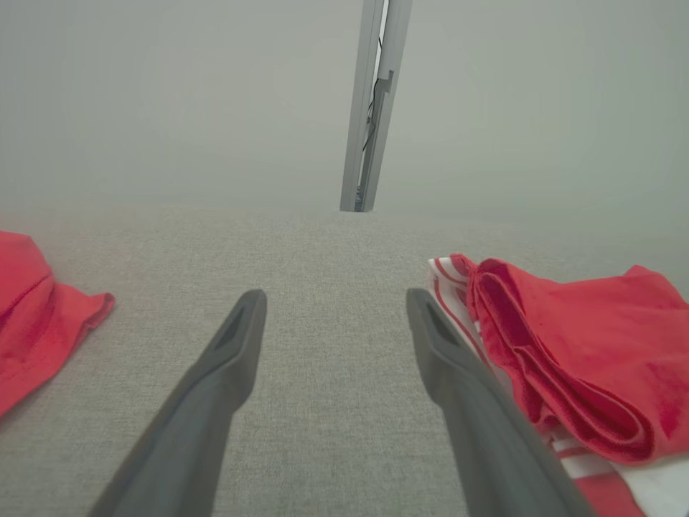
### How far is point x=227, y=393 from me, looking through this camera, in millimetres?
74 mm.

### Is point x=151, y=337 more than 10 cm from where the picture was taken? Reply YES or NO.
YES.

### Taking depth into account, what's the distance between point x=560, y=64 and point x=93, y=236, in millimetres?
739 mm.

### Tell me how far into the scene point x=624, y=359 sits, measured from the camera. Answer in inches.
7.1 in.

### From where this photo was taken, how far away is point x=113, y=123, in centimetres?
59.1 cm.

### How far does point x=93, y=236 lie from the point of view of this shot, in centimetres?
30.9 cm.

